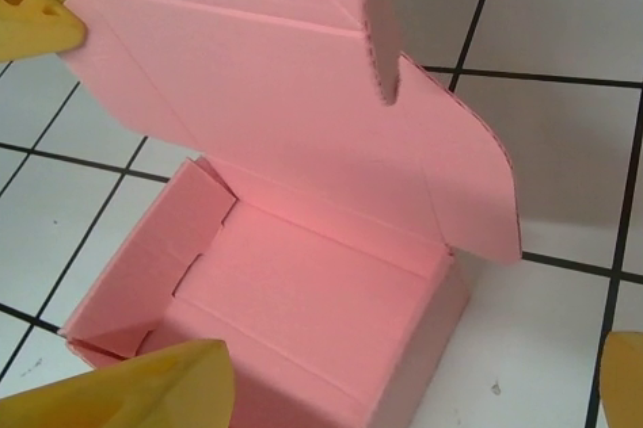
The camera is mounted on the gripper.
Q1. Camera frame question: should the TCP go up or down to point at the open-topped paper box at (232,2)? Format: JSON
A1. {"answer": "up"}

Q2. what sideways move puts the gripper in line with the open-topped paper box? Report lengths in metres. No need to be exact. Format: JSON Count left as positive.
A2. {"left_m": 0.05}

Q3. Determine if the end effector, advanced 0.04 meters along its pointing direction, would still be short of the open-topped paper box. Format: JSON
A3. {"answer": true}

